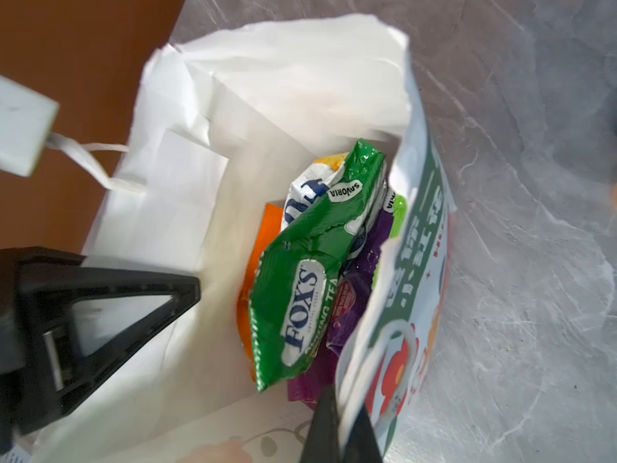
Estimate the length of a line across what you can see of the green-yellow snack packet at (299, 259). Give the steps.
True size ≈ 4.3 cm
Opposite edges: (267, 246), (338, 276)
Size in pixels = √((338 − 267)² + (276 − 246)²) = 77 px
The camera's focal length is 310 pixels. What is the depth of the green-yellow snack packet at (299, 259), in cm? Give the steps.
Depth = focal length × true size ÷ size in pixels = 310 × 4.3 ÷ 77 = 17.3 cm
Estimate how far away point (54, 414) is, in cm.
13.2
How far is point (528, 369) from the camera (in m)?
0.32
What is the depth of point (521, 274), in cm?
33.8
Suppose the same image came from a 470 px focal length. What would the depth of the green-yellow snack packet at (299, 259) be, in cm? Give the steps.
Depth = focal length × true size ÷ size in pixels = 470 × 4.3 ÷ 77 = 26.2 cm
